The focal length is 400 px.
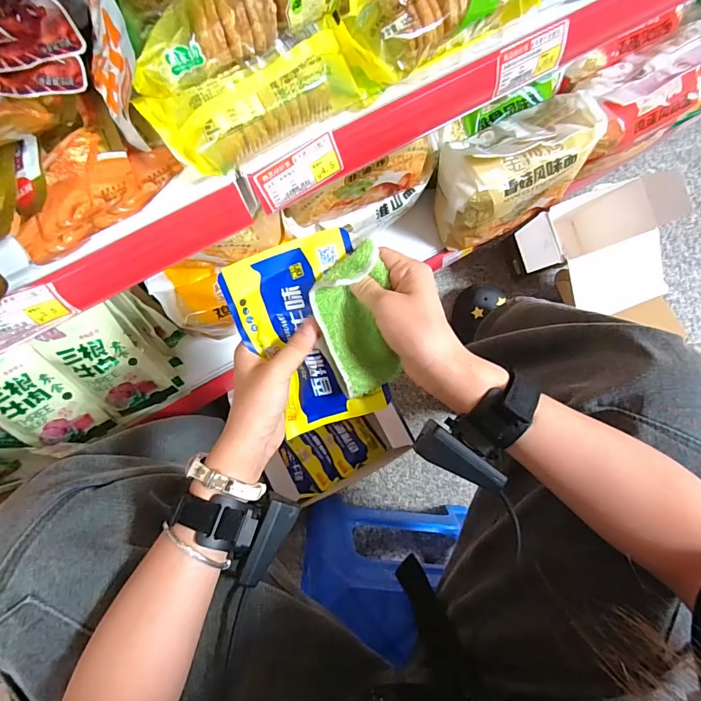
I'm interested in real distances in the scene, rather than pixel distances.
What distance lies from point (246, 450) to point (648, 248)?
69.2 centimetres

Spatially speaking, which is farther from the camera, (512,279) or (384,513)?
(512,279)

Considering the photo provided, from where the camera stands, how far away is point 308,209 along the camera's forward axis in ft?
1.674

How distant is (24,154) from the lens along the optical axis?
28.1 centimetres

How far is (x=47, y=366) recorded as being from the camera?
0.554m

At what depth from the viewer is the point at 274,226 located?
51.4 centimetres

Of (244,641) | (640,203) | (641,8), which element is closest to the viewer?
(244,641)

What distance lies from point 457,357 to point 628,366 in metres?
0.157

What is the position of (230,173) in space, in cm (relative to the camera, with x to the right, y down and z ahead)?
(-9.5, -14.0, 32.0)

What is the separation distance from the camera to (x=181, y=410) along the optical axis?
0.678 metres

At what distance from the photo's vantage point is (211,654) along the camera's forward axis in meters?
0.318

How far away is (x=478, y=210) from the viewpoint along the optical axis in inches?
23.35

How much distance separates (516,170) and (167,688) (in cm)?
65.3

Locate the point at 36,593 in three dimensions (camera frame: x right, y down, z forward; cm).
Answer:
(-21.3, 16.5, 27.4)

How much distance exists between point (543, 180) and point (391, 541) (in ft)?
2.121

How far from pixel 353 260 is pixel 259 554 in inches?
9.75

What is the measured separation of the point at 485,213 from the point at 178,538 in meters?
0.560

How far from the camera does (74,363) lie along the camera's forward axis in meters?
0.554

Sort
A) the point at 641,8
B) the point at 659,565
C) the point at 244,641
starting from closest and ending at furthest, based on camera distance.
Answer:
the point at 659,565 < the point at 244,641 < the point at 641,8

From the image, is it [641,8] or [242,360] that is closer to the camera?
[242,360]

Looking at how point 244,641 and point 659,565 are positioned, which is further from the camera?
point 244,641

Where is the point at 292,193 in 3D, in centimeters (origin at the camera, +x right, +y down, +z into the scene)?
(-5.0, -13.6, 35.0)

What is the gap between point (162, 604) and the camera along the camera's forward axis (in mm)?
267
